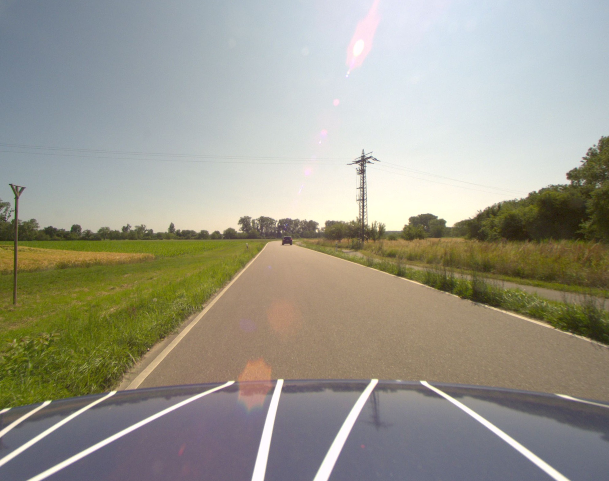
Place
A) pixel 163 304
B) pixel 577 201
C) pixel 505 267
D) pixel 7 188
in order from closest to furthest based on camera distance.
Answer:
pixel 163 304
pixel 7 188
pixel 505 267
pixel 577 201

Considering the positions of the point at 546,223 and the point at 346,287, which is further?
the point at 546,223

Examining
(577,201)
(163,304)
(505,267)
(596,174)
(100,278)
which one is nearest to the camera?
(163,304)

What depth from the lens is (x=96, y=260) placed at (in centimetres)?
1912

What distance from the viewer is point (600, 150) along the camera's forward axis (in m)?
48.4

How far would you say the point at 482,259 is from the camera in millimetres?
13115

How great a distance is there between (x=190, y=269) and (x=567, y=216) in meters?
49.6

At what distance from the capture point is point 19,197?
8.45 m

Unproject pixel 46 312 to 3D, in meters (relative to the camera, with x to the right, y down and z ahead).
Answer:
(-7.94, 2.20, 7.90)

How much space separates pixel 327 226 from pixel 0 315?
6122 cm

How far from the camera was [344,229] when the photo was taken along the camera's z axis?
216 ft

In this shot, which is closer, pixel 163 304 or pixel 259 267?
pixel 163 304

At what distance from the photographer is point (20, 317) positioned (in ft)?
23.6

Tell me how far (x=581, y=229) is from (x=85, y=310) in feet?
154

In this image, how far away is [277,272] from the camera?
12720mm

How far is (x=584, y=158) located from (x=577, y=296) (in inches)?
2297

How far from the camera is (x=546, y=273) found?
10.3m

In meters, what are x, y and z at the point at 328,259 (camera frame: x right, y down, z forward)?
(1.59, 1.32, 19.42)

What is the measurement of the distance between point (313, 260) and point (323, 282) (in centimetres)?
873

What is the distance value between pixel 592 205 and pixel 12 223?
4795 cm

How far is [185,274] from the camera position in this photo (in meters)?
15.7

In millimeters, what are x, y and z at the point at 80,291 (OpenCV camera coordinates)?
(-10094, 2261, 11666)

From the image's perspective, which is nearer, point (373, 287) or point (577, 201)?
point (373, 287)
